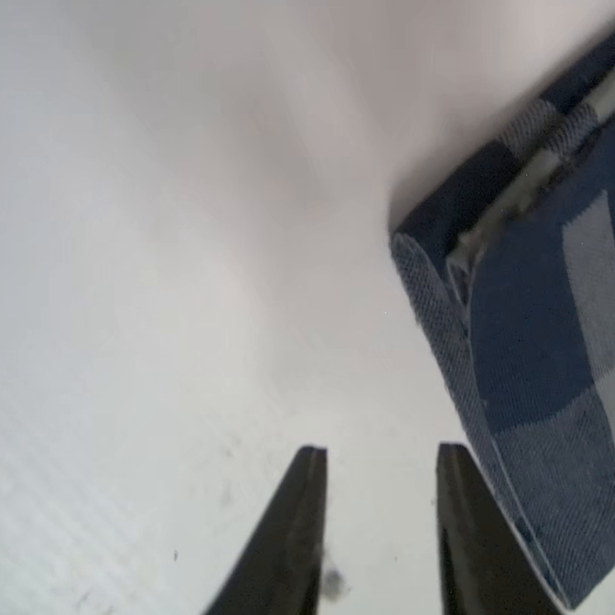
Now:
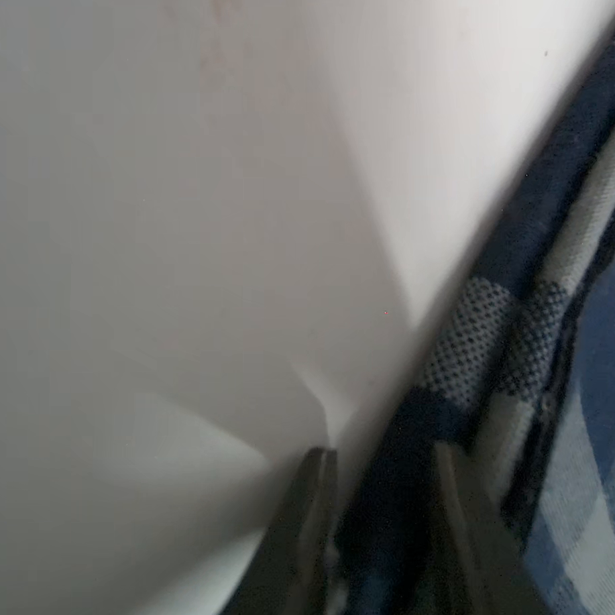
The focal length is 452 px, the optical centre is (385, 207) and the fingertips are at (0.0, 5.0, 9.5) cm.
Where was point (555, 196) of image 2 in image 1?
[598, 64]
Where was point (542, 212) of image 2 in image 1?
[586, 70]
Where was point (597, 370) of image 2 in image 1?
out of view
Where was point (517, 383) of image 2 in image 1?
[550, 143]
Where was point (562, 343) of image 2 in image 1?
[588, 141]
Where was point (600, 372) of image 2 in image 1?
out of view
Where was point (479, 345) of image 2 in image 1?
[530, 127]
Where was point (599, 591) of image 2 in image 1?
out of view
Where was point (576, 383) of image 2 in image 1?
[602, 191]
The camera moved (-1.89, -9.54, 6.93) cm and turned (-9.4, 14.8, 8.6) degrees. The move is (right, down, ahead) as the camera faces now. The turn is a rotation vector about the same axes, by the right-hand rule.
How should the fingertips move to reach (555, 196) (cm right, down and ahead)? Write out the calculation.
In image 1: (598, 64)
Lens distortion: small
With the camera's turn undone = (598, 64) rotated by (9.4, -14.8, -8.6) degrees = (450, -30)
Disparity in y = -30 − 196 = -226 px
Pixels from centre = -30 − 207 = -237 px
Depth = (focal length × move down − pixels from centre × move ahead) / disparity = (452 × (-9.54) − (-237) × 6.93) / (-226) = (-4312.08 − (-1642.41)) / (-226) = -2669.67 / (-226) = 11.8 cm
Right of the camera = (x − centre x) × depth / focal length = (555 − 385) × 11.8 / 452 = 4.4 cm
Down from the camera = (y − centre y) × depth / focal length = (196 − 207) × 11.8 / 452 = -0.3 cm
From the fingertips = (right, down, depth) − fingertips = (4.4, -0.3, 11.8) − (0.0, 5.0, 9.5) = (4.4, -5.3, 2.3) cm
Between the fingers? no
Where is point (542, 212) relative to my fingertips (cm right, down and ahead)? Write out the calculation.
In image 1: (586, 70)
Lens distortion: small
With the camera's turn undone = (586, 70) rotated by (9.4, -14.8, -8.6) degrees = (439, -23)
Disparity in y = -23 − 212 = -235 px
Pixels from centre = -23 − 207 = -230 px
Depth = (focal length × move down − pixels from centre × move ahead) / disparity = (452 × (-9.54) − (-230) × 6.93) / (-235) = (-4312.08 − (-1593.9)) / (-235) = -2718.18 / (-235) = 11.6 cm
Right of the camera = (x − centre x) × depth / focal length = (542 − 385) × 11.6 / 452 = 4.0 cm
Down from the camera = (y − centre y) × depth / focal length = (212 − 207) × 11.6 / 452 = 0.1 cm
From the fingertips = (right, down, depth) − fingertips = (4.0, 0.1, 11.6) − (0.0, 5.0, 9.5) = (4.0, -4.9, 2.1) cm
Between the fingers? no
